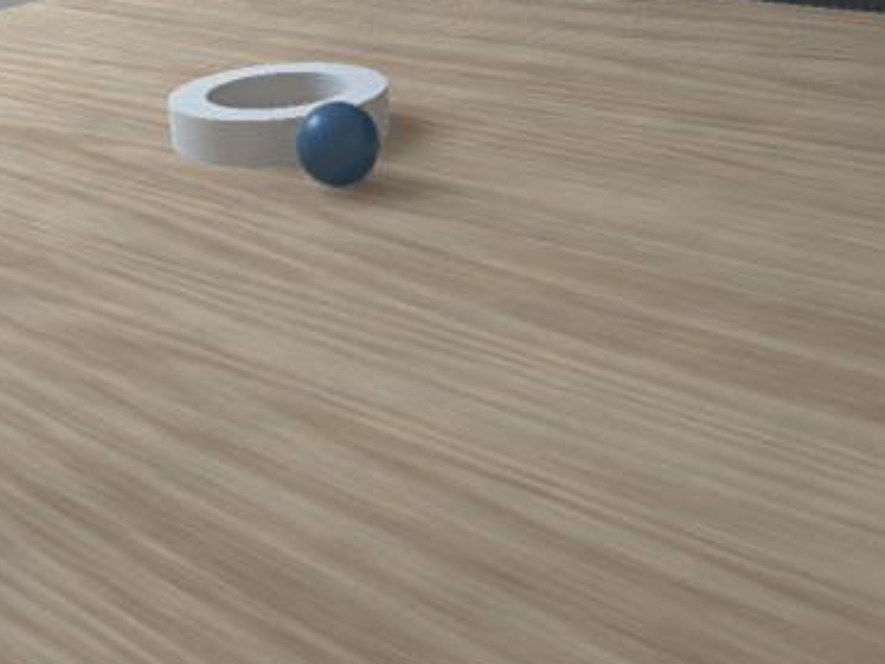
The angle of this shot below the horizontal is 24 degrees.
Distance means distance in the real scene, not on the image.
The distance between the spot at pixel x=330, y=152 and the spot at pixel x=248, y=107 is 15 centimeters.
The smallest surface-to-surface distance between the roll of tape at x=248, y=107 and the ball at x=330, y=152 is 2 centimeters.
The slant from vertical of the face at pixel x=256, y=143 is 0 degrees.
